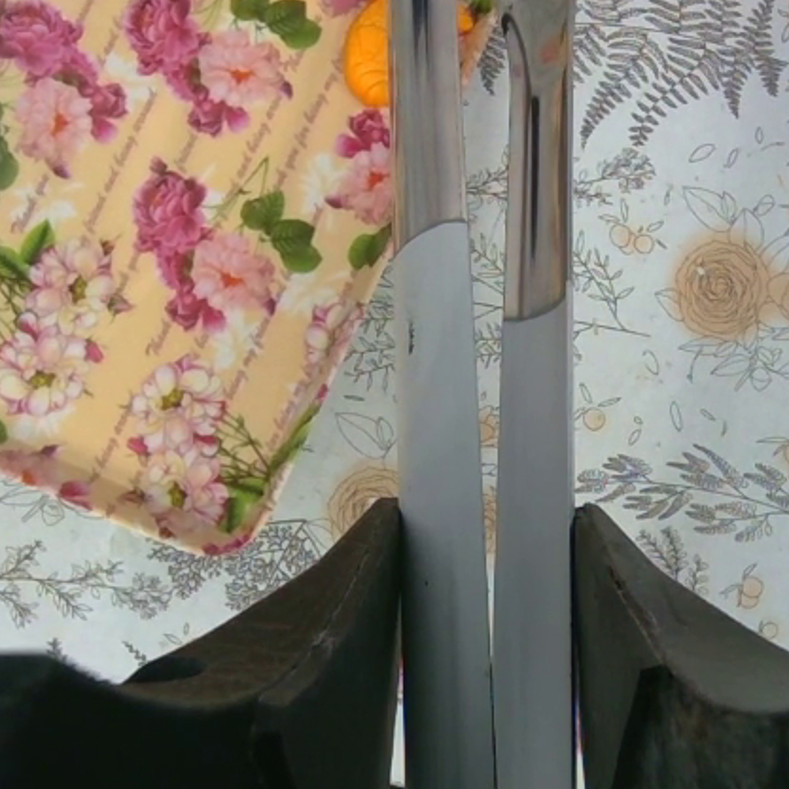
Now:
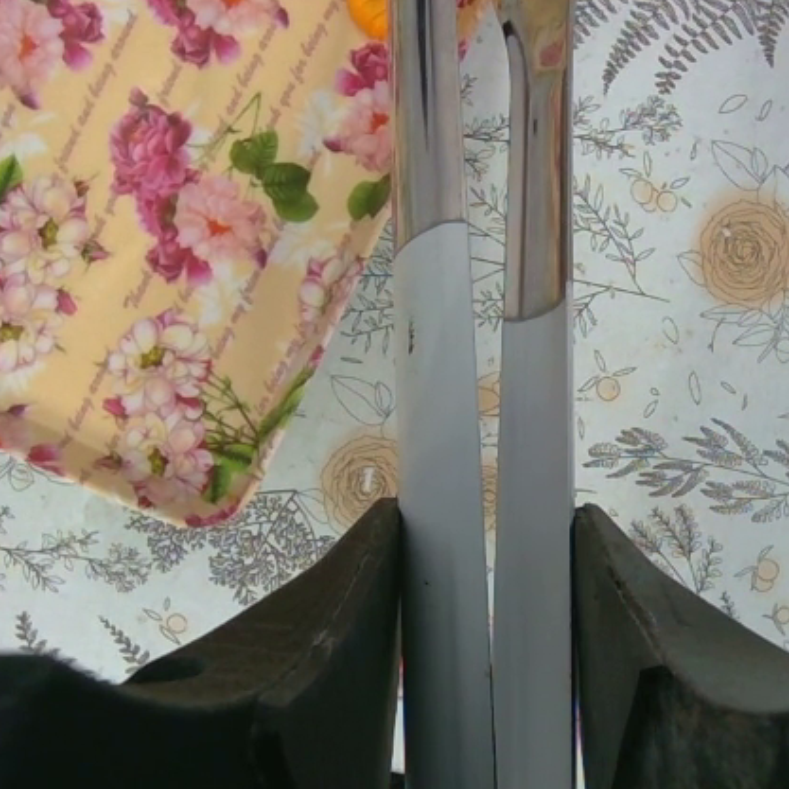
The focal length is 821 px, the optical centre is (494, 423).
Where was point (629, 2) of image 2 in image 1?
[602, 65]
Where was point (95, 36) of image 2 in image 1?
[120, 112]
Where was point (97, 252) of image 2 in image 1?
[121, 305]
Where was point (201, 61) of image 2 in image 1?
[214, 131]
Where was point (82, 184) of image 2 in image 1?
[108, 244]
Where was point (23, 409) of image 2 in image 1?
[55, 449]
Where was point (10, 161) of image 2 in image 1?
[44, 225]
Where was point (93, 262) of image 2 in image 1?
[118, 313]
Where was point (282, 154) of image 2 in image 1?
[289, 211]
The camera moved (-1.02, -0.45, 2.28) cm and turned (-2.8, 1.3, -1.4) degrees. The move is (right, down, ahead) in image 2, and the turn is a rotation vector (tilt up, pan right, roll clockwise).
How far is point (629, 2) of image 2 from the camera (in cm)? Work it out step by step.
Match in image 1: (602, 65)
Lens distortion: small
Corrected for the turn = (602, 65) rotated by (2.8, -1.3, 1.4) degrees = (595, 20)
Shift in x = 595 − 629 = -34 px
Pixels from centre = 595 − 494 = 101 px
Depth = (focal length × move right − pixels from centre × move ahead) ÷ shift = (821 × (-1.02) − 101 × 2.28) ÷ (-34) = (-837.42 − 230.28) ÷ (-34) = -1067.7 ÷ (-34) = 31.4 cm
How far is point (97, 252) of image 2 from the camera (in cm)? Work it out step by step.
Match in image 1: (121, 305)
Lens distortion: small
Corrected for the turn = (121, 305) rotated by (2.8, -1.3, 1.4) degrees = (99, 253)
Shift in x = 99 − 97 = 2 px, too small to triangulate
Estimated depth ≈ 29.3 cm
